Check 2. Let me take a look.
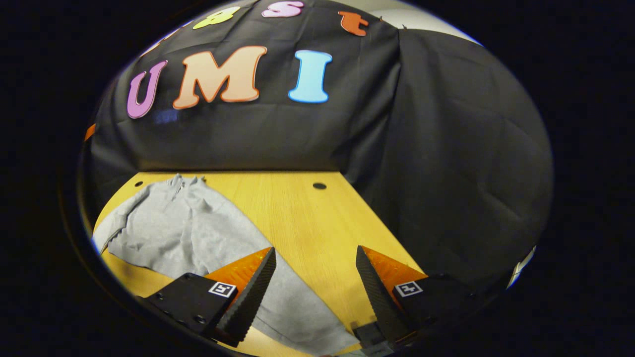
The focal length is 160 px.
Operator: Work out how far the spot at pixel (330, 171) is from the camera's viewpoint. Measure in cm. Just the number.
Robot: 77.8
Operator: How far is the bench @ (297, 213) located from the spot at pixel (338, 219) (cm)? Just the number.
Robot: 12.1
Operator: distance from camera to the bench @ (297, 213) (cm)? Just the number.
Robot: 45.5
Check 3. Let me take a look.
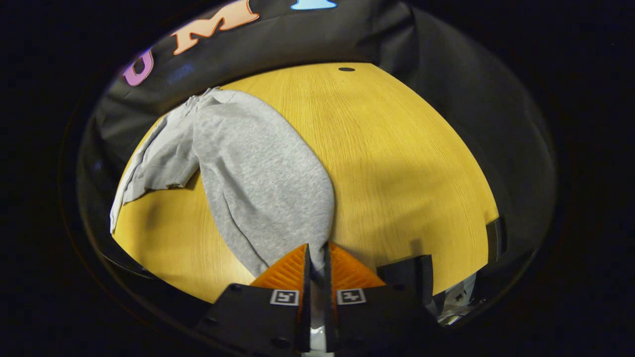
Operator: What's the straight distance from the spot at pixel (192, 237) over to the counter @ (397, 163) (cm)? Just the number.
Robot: 31.9
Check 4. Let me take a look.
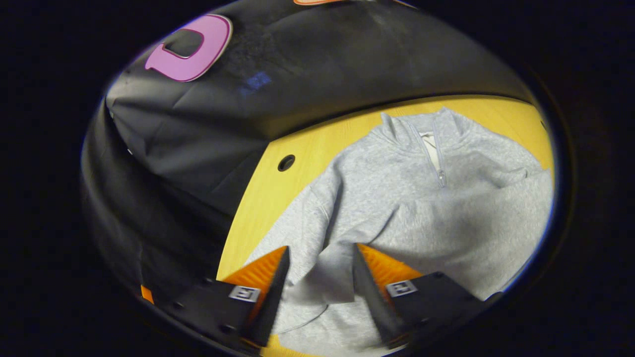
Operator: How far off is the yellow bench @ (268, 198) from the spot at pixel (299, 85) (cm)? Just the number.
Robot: 30.8
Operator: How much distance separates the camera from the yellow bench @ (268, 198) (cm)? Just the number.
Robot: 36.5
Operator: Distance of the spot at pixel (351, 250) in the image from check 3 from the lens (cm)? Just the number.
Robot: 15.2
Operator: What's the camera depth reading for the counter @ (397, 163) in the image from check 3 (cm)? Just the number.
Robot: 20.0
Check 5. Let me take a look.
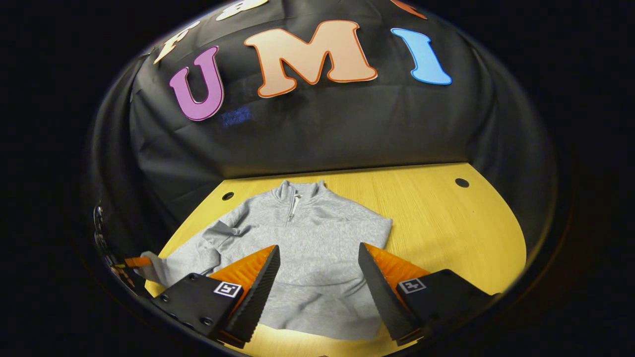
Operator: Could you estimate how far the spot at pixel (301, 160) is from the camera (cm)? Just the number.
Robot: 56.0
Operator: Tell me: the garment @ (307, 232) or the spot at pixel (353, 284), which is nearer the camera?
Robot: spot at pixel (353, 284)
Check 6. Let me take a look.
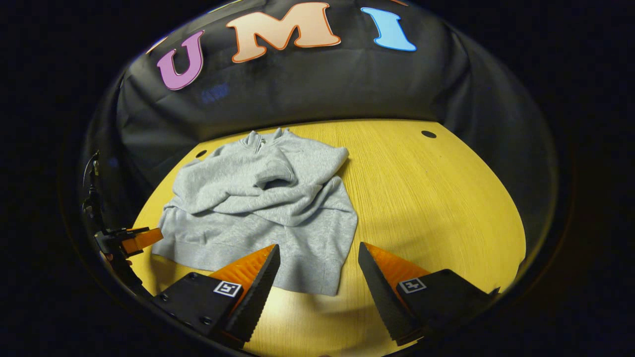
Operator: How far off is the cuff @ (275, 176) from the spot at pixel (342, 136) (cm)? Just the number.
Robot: 29.7
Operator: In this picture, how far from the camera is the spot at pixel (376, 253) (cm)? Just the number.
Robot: 11.8
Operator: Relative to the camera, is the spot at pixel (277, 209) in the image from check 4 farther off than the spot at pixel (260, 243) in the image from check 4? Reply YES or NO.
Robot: YES
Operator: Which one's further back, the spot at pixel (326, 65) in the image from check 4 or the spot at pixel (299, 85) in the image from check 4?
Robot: spot at pixel (299, 85) in the image from check 4
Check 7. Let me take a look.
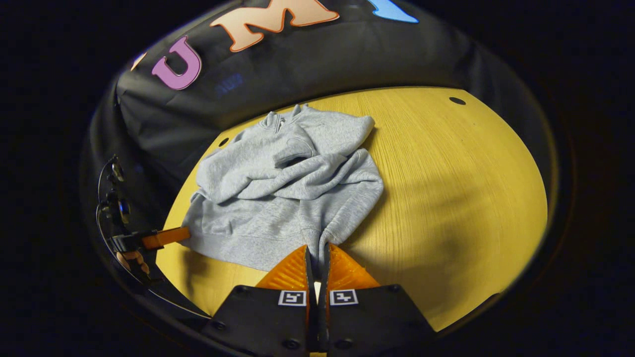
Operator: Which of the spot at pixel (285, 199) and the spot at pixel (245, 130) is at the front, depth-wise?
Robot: spot at pixel (285, 199)
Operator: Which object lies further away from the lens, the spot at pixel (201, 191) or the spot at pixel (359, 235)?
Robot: spot at pixel (201, 191)
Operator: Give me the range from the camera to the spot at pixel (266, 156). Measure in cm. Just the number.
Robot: 30.1
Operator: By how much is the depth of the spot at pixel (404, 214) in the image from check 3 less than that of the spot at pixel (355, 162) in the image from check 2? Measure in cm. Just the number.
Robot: 61.4
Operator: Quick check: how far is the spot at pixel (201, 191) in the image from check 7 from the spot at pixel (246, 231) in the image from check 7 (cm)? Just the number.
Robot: 19.0
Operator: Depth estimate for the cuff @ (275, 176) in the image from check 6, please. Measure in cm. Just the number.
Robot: 24.1
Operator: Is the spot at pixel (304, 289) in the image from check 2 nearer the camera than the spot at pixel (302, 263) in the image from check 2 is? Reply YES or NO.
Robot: YES
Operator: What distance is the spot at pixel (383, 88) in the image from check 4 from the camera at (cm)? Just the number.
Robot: 27.1
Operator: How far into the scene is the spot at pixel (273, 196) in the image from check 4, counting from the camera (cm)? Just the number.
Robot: 35.7
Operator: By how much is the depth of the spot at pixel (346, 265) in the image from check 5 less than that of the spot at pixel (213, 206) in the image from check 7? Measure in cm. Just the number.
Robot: 5.8
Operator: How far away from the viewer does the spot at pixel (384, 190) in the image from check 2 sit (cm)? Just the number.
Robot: 80.5
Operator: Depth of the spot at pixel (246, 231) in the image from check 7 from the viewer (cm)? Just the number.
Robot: 22.3
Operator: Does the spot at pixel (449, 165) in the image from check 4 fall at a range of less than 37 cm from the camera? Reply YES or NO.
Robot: YES
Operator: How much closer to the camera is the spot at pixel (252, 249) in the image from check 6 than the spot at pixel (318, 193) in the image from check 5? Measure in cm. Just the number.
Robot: 24.7
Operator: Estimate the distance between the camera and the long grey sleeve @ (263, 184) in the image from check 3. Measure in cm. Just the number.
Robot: 19.3
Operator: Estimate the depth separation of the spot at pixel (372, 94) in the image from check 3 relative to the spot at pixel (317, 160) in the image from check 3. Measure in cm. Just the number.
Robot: 9.3
